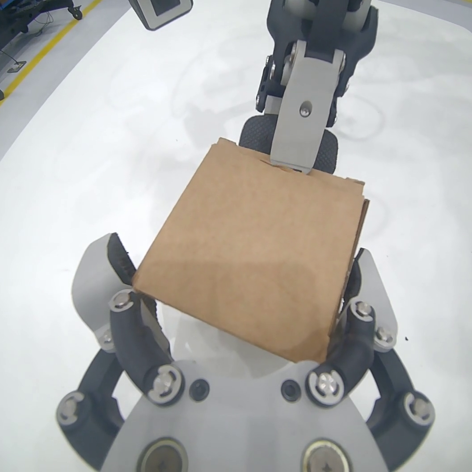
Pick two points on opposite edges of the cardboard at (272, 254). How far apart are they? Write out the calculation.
Real size ≈ 8.7 cm
Edges: (166, 221), (347, 278)
Size in pixels = √((347 − 166)² + (278 − 221)²) = 190 px
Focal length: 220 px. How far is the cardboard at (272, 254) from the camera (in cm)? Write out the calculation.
Distance = focal length × real size / size in pixels = 220 × 8.7 / 190 = 10.1 cm
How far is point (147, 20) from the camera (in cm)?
11.1
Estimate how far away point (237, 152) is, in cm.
10.7
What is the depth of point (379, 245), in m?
0.179
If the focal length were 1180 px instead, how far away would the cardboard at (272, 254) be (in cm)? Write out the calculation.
Distance = focal length × real size / size in pixels = 1180 × 8.7 / 190 = 54.0 cm
